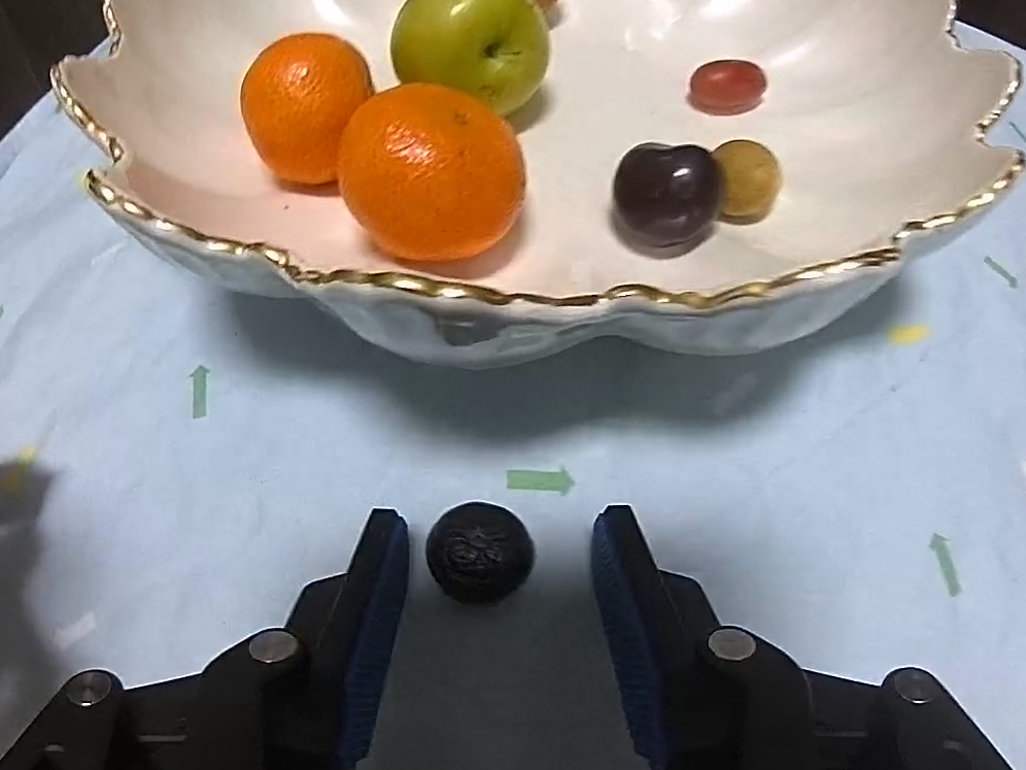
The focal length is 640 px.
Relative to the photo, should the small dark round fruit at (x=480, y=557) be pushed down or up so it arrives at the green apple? up
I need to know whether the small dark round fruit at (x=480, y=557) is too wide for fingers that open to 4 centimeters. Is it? No.
